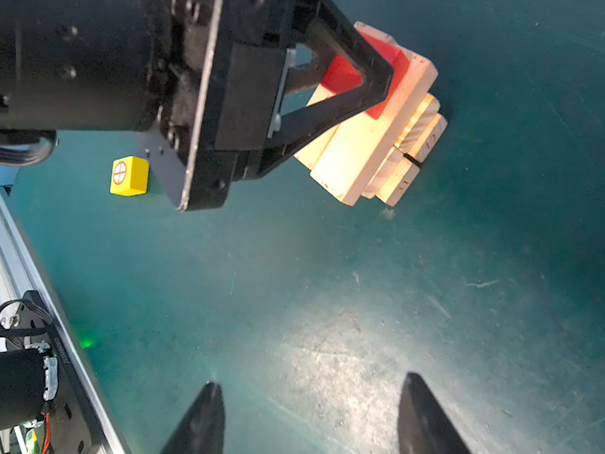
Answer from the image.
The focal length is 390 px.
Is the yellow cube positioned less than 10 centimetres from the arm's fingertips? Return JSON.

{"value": false}

